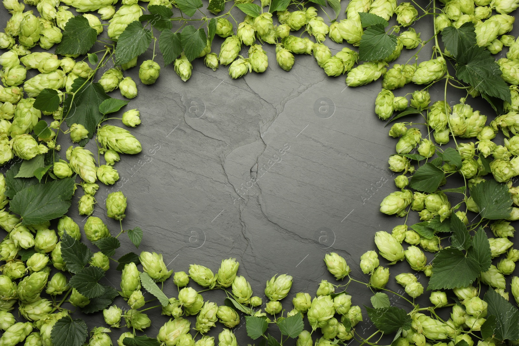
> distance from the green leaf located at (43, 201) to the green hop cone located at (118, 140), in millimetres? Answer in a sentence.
Measured point to point, the green leaf located at (43, 201) and the green hop cone located at (118, 140) are 90 mm apart.
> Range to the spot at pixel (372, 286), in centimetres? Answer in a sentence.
The distance from the camera to the spot at pixel (372, 286) is 47.3 cm.
